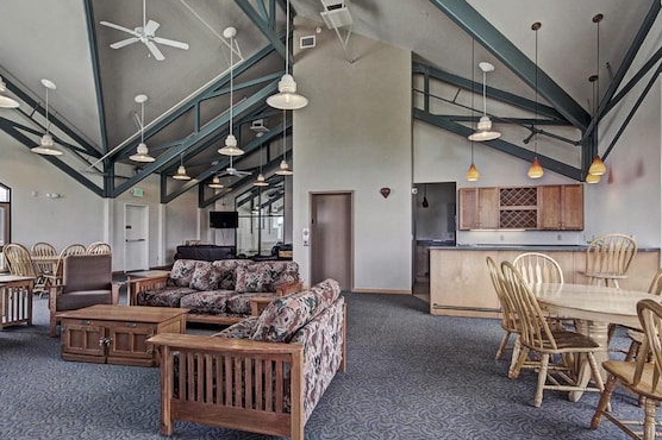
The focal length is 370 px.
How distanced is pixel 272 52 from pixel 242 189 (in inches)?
254

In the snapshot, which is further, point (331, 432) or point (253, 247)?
point (253, 247)

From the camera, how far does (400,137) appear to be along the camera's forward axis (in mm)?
7272

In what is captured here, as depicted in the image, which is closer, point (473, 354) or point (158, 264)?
point (473, 354)

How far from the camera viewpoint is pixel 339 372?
3240mm

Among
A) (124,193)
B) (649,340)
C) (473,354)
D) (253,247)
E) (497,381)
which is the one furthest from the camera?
(253,247)

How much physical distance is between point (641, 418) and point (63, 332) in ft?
15.8

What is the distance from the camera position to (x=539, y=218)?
7.27m

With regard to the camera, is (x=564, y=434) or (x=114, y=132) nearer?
(x=564, y=434)

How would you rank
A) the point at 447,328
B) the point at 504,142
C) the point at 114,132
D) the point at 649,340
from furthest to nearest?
the point at 114,132 → the point at 504,142 → the point at 447,328 → the point at 649,340

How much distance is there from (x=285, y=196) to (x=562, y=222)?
348 inches

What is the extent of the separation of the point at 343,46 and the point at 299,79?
1.12 m

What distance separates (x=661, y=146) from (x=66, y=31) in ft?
28.6

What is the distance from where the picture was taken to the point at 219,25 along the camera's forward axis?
7.27 meters

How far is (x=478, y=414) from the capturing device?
8.43 feet

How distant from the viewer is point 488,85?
698cm

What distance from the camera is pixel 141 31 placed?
5.03 meters

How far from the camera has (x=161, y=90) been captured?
801cm

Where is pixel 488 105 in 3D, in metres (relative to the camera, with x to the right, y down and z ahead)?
(3.05, -2.22, 7.32)

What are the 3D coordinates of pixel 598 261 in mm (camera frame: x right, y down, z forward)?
(3428, 529, 4849)

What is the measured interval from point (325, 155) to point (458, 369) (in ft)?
17.0

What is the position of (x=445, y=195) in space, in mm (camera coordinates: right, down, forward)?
(3158, -670, 10361)

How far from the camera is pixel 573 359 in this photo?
3.09m
